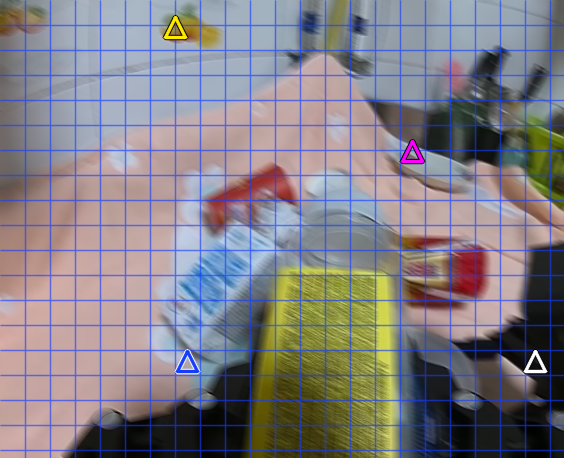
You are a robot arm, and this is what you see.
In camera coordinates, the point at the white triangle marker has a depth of 15.8 centimeters.
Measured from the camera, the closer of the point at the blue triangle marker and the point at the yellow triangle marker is the point at the blue triangle marker.
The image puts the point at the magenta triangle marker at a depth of 69.1 centimeters.
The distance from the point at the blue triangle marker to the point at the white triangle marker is 27.7 centimeters.
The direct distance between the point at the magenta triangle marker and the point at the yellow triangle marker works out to 56.0 centimeters.
